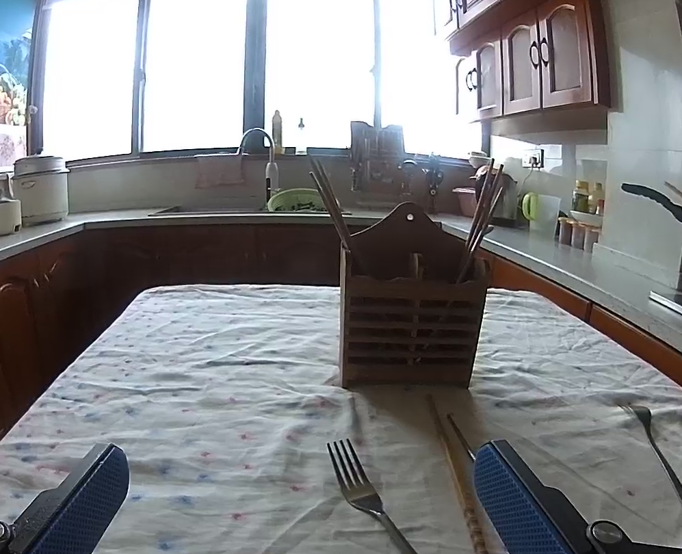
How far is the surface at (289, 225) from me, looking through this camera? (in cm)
156 cm
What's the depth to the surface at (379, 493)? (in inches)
11 in
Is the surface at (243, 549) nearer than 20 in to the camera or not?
Yep
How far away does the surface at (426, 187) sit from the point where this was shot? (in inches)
77 in
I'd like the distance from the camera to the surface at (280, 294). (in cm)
72 cm
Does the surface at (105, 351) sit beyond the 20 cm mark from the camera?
Yep
